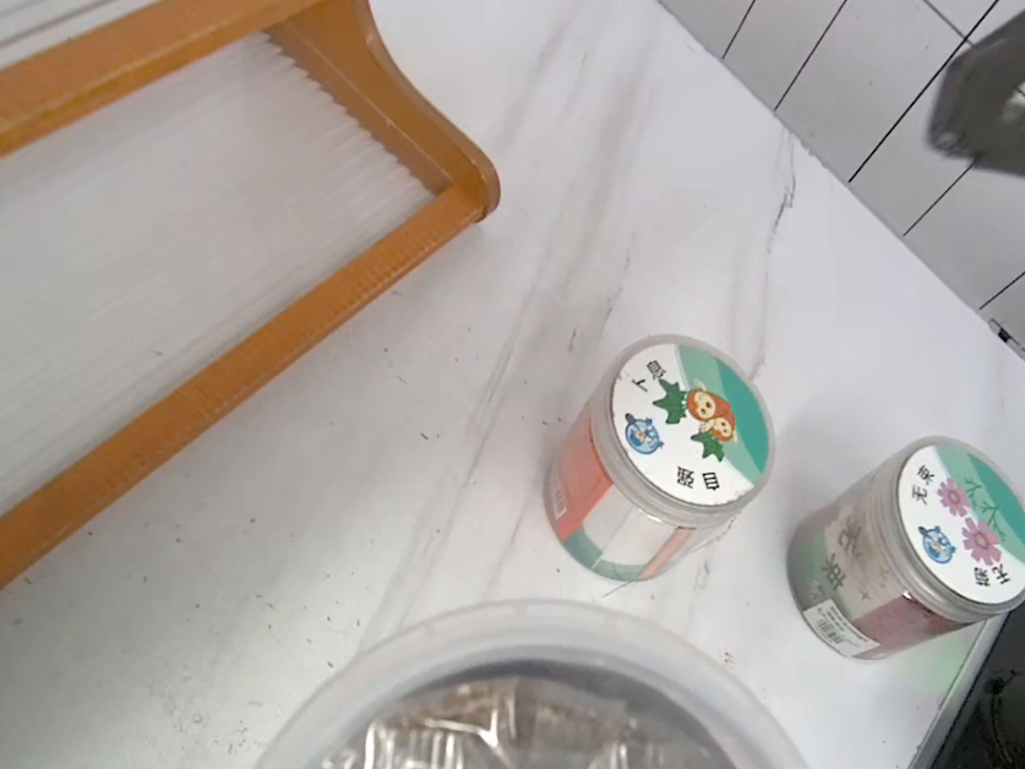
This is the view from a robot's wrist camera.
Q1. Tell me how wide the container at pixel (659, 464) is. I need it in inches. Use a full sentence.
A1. The real width of the container at pixel (659, 464) is roughly 3.0 inches.

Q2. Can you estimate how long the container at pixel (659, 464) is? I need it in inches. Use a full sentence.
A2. The overall length of the container at pixel (659, 464) works out to 4.3 inches.

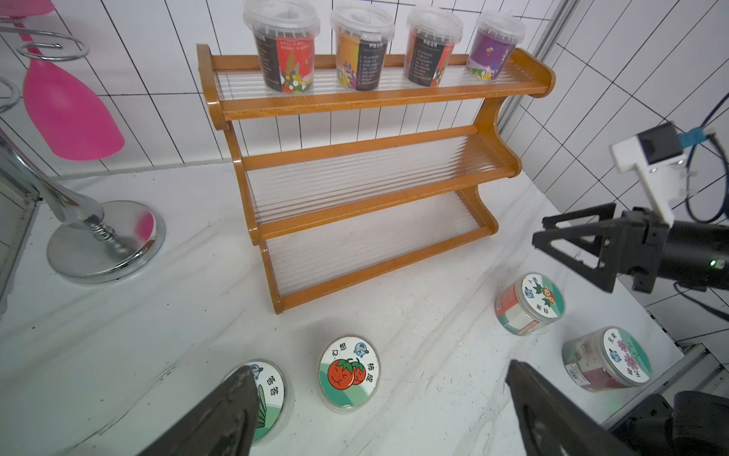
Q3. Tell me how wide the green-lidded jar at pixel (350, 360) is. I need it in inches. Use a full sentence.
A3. The real width of the green-lidded jar at pixel (350, 360) is roughly 3.0 inches.

